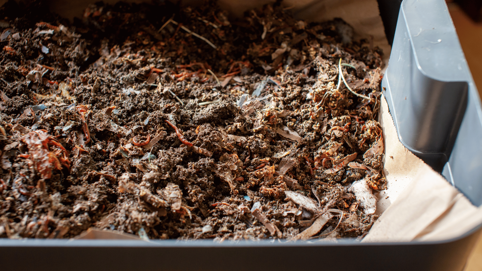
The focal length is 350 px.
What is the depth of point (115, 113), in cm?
33.1
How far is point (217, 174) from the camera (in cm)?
29.2
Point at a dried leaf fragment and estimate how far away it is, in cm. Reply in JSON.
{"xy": [314, 227], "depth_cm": 27.9}
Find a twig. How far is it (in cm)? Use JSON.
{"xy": [193, 34], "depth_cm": 42.5}
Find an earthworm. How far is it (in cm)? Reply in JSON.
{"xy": [85, 126], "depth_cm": 30.8}
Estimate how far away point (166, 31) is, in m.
0.42
